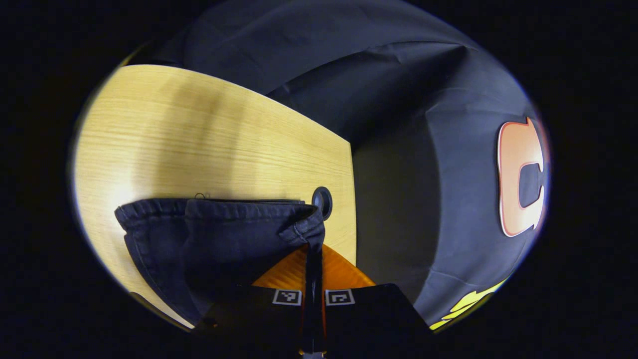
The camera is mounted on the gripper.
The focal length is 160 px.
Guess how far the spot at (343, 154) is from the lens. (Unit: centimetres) 32.4 cm
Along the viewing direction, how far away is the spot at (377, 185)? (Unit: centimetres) 28.8 cm
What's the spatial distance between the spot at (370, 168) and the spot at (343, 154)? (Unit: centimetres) 6.5 cm
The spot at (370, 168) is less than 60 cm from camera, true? Yes
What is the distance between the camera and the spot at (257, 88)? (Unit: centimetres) 36.3 cm
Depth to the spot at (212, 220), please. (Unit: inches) 3.9 in
